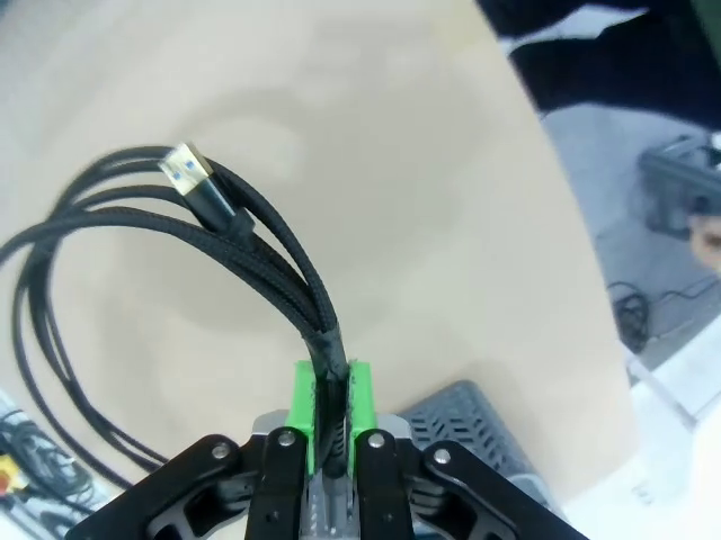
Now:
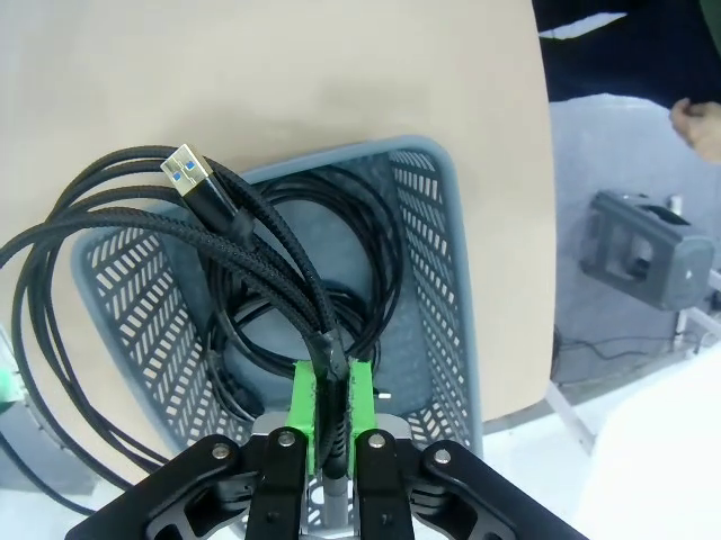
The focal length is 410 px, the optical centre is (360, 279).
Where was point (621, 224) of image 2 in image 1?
[671, 180]
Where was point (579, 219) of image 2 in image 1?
[632, 185]
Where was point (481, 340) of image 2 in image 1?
[578, 447]
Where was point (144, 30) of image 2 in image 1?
[223, 361]
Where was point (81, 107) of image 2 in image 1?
[200, 423]
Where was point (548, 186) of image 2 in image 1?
[611, 334]
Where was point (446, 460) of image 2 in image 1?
on the gripper
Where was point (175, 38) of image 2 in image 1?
[256, 362]
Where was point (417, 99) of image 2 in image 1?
[486, 333]
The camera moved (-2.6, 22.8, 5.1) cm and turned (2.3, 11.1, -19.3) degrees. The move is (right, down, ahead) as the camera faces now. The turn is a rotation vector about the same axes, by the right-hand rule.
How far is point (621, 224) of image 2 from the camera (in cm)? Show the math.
Match in image 1: (671, 180)
Lens distortion: too large to triangulate
Depth ≈ 119.5 cm
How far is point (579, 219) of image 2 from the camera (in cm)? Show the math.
Match in image 1: (632, 185)
Lens distortion: too large to triangulate
Depth ≈ 130.7 cm
